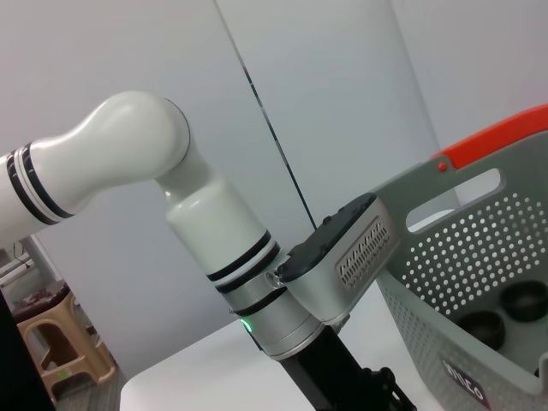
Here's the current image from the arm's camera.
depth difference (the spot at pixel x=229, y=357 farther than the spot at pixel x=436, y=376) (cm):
28.8
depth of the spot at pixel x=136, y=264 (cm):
80.7
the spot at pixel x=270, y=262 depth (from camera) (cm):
38.2
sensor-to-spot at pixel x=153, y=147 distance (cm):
35.0
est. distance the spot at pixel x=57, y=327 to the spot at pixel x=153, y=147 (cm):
225.7
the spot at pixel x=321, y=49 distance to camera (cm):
76.9
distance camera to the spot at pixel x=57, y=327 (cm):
233.8
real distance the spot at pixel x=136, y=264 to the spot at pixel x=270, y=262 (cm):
47.9
